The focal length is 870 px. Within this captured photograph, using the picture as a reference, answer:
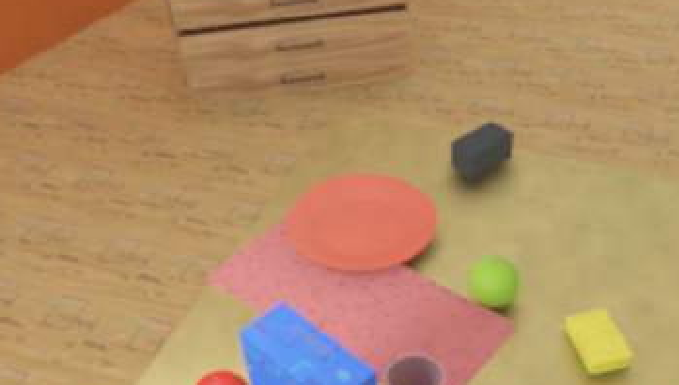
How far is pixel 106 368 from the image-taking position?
2.193 metres

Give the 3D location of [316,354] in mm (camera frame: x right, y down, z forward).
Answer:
(-25, 179, 951)

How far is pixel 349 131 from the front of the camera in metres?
1.673

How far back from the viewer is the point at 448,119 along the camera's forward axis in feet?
9.724

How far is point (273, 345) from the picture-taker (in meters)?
0.967

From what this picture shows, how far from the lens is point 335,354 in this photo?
0.949 meters

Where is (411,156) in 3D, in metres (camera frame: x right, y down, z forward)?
(0.133, -0.064, 1.598)

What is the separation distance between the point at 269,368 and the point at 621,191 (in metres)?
0.787

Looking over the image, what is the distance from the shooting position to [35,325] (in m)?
2.329

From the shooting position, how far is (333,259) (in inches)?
54.09

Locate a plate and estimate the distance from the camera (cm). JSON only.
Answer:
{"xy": [362, 222], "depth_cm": 145.4}

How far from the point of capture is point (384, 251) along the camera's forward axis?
4.568 feet

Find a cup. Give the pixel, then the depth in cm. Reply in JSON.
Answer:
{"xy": [415, 384], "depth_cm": 111.7}
